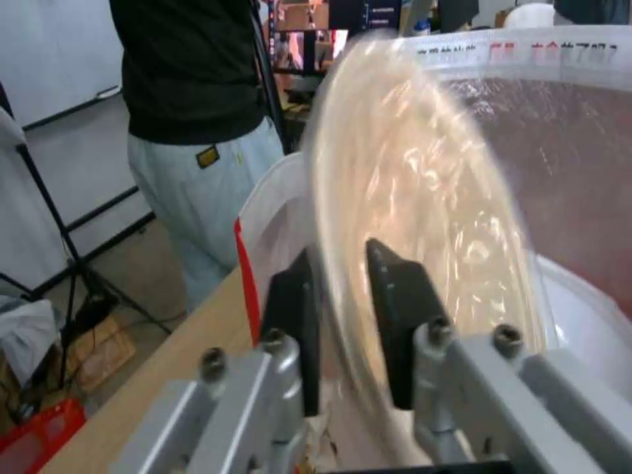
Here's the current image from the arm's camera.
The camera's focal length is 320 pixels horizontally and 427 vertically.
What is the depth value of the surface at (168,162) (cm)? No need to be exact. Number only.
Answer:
72
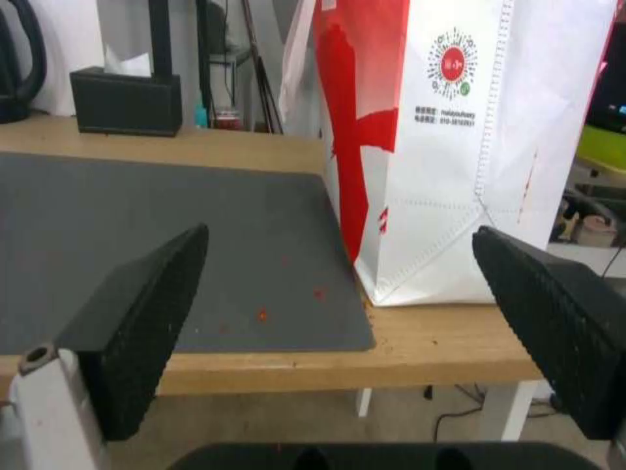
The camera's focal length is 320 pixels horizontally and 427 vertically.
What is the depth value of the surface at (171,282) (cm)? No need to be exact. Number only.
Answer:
9
